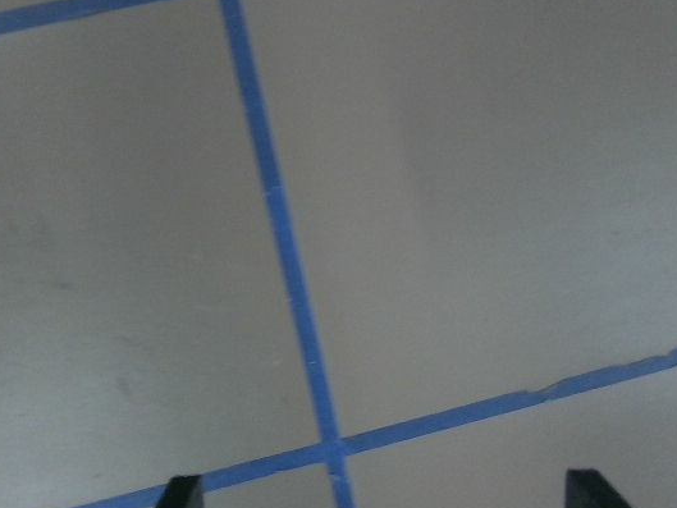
From where the picture was taken, pixel x=219, y=497 is about 30 cm away.
From the viewpoint of this photo, pixel x=83, y=358 is 29 cm away.
The estimated distance from pixel x=658, y=120 to pixel x=219, y=497 is 29 cm.
Measured from the camera, pixel x=486, y=79 is 29 cm away.
